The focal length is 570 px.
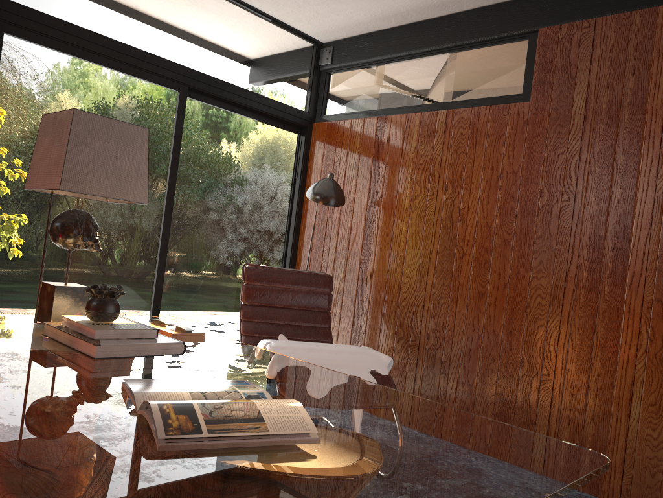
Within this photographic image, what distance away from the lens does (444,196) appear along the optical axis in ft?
11.4

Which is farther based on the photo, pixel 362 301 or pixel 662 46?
pixel 362 301

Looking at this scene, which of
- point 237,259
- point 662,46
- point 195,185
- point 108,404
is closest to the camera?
point 108,404

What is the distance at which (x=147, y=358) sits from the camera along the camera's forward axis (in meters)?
1.63

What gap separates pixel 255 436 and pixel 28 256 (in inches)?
94.3

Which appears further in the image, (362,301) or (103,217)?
(362,301)

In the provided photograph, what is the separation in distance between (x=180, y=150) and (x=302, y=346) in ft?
5.07

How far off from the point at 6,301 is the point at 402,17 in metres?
2.86

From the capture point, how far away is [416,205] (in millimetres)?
3612

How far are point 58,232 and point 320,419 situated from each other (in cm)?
124

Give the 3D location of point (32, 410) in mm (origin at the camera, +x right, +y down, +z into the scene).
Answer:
(-557, 300, 1071)

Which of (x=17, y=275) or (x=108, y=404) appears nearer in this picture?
(x=108, y=404)

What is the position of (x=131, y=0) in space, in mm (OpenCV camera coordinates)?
(-1126, -1396, 3237)

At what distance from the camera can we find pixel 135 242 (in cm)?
337

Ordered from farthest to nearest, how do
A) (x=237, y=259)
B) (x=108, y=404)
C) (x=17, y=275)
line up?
(x=237, y=259) → (x=17, y=275) → (x=108, y=404)

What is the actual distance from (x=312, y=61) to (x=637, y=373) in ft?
9.82

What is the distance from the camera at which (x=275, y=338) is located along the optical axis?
3360mm

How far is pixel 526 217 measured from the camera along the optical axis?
123 inches

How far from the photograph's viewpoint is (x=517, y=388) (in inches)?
121

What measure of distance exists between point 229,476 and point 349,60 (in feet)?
12.0

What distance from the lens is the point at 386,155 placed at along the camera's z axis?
381 centimetres

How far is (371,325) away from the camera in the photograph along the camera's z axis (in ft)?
12.4

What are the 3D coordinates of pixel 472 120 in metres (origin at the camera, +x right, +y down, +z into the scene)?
(0.84, -0.76, 3.40)
